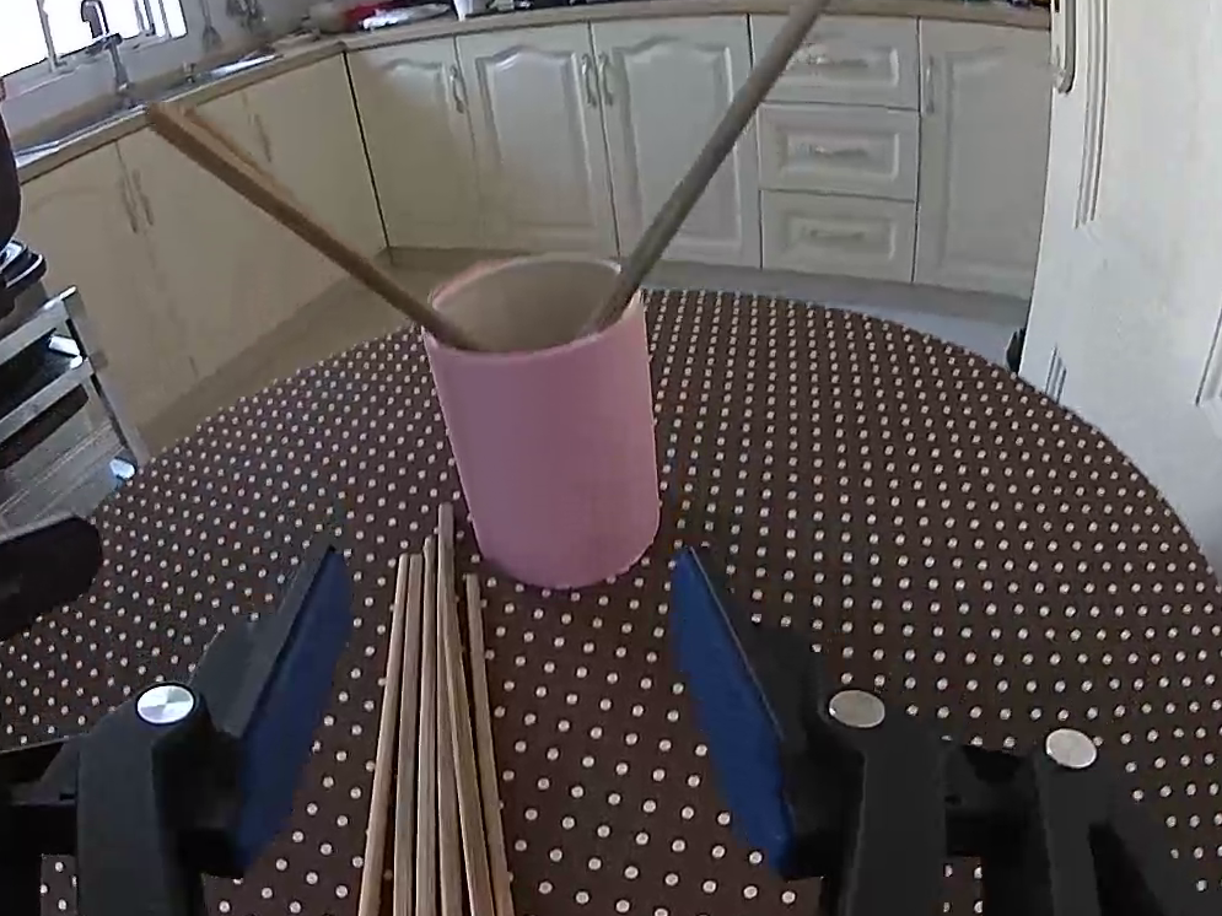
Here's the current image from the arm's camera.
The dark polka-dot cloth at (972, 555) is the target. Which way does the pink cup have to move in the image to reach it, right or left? Right
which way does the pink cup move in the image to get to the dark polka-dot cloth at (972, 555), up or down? Down
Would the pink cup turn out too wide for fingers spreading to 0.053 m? Yes
